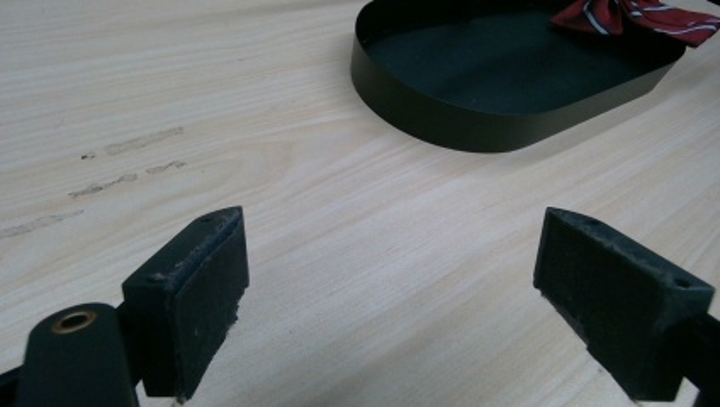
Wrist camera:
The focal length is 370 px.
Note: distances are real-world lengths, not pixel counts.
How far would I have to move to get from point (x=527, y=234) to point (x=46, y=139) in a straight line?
approx. 26.2 centimeters
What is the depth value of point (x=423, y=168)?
approx. 21.8 centimeters
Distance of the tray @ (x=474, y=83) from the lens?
approx. 27.3 centimeters
